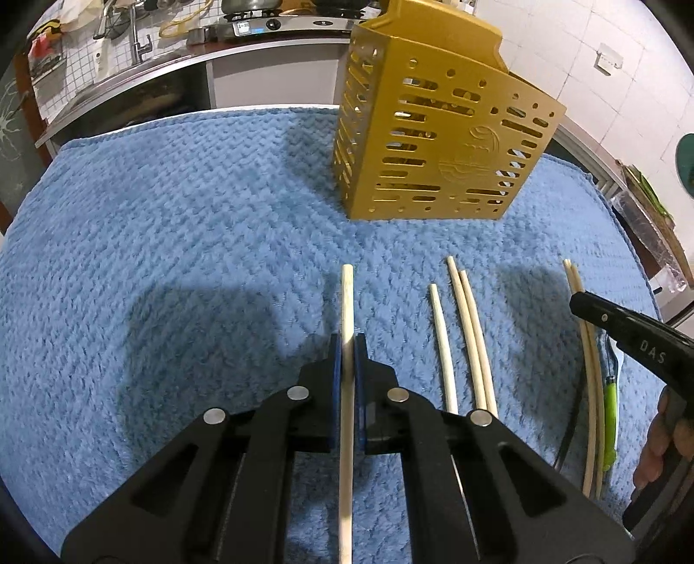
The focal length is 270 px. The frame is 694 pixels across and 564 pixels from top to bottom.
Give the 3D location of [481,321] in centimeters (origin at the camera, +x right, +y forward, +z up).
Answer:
(9.0, 16.2, -3.0)

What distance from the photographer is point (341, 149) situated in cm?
19.0

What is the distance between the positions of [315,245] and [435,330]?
0.305 feet

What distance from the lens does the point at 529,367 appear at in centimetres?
14.7

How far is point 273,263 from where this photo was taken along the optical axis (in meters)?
0.16

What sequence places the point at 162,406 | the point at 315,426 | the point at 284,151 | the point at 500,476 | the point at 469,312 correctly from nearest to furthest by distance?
the point at 500,476, the point at 315,426, the point at 162,406, the point at 469,312, the point at 284,151

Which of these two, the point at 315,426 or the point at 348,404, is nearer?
the point at 315,426

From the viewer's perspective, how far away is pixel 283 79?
31.58 inches

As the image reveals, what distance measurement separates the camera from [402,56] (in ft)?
0.30

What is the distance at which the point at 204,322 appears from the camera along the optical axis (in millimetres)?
135

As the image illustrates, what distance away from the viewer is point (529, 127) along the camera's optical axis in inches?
5.24

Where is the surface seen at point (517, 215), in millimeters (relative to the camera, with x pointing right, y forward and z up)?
(178, 234, 64)

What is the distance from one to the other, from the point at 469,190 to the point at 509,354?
12.4 cm

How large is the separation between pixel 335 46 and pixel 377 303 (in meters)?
1.14

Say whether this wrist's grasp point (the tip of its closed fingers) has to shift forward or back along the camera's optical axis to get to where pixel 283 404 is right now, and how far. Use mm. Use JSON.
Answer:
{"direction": "back", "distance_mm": 57}

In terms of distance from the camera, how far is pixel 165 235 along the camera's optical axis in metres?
0.16

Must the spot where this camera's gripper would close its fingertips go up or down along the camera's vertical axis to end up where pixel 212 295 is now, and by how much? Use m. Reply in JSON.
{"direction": "up", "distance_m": 0.024}

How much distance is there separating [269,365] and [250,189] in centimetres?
13.6

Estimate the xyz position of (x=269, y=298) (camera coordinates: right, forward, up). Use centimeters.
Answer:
(-4.5, 15.0, -1.2)

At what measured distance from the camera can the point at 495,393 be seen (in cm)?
13.6

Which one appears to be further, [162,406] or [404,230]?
[404,230]

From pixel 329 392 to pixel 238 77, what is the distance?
1010mm

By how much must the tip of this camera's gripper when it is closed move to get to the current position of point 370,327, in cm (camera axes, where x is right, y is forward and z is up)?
(1.3, 1.8, 0.6)

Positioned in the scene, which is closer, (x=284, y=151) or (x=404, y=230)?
(x=404, y=230)

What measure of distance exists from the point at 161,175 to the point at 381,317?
0.23 metres

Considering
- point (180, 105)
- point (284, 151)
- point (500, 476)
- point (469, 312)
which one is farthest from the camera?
point (180, 105)

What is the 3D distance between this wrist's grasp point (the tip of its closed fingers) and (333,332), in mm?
16
